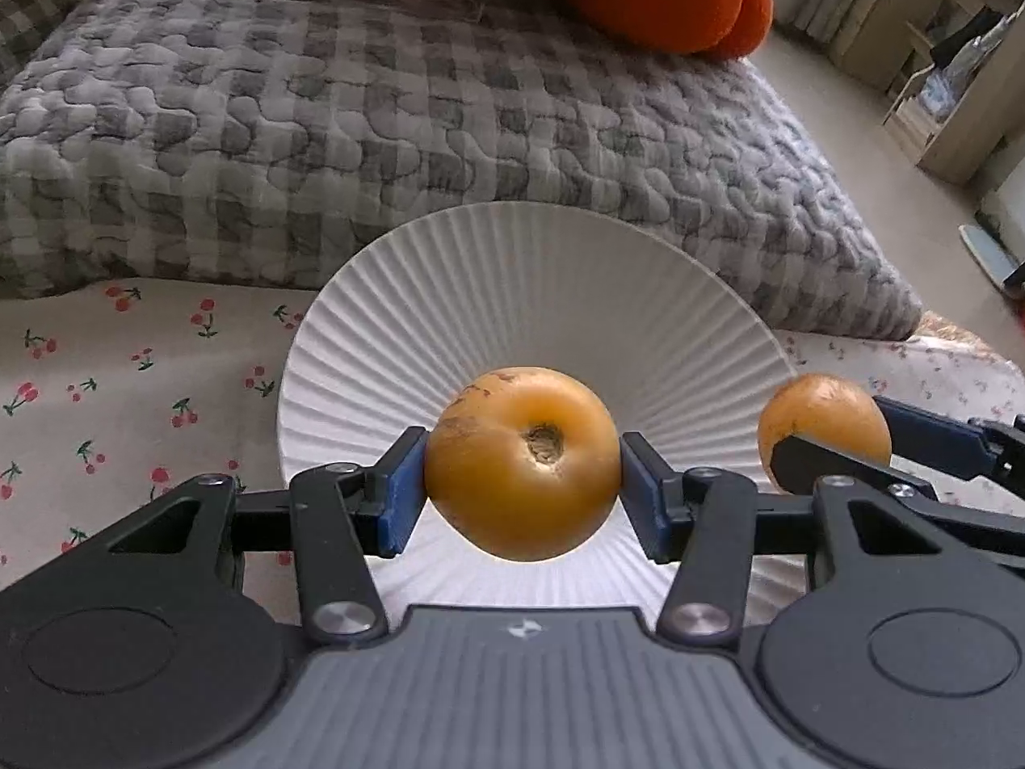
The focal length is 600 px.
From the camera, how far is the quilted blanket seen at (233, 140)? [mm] ~223 mm
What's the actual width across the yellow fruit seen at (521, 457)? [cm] ~4.5 cm
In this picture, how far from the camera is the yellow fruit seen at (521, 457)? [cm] ~12.9 cm
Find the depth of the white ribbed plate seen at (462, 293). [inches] ~9.7 in
